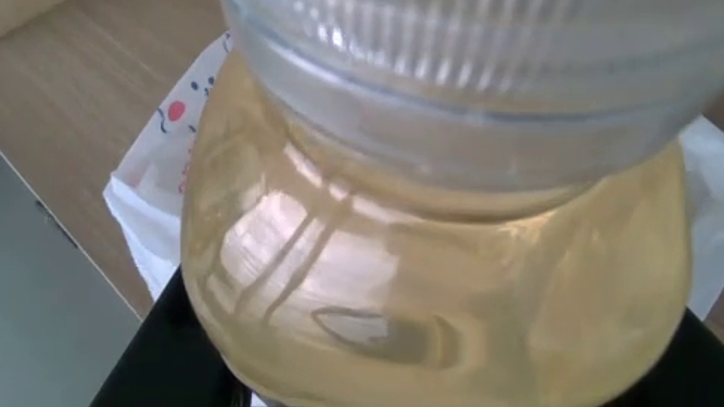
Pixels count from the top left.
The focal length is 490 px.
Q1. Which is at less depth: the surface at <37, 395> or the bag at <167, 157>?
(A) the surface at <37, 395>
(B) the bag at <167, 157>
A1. B

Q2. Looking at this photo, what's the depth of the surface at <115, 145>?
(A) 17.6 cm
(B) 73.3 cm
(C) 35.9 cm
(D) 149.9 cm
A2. C

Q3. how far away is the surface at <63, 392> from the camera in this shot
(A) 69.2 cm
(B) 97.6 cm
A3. B

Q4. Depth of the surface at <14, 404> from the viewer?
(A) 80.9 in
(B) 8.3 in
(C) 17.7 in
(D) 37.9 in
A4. D

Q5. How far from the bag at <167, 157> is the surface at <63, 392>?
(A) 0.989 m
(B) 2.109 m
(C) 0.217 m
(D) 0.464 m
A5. A

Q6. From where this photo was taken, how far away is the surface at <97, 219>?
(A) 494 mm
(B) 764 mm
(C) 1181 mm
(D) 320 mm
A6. D

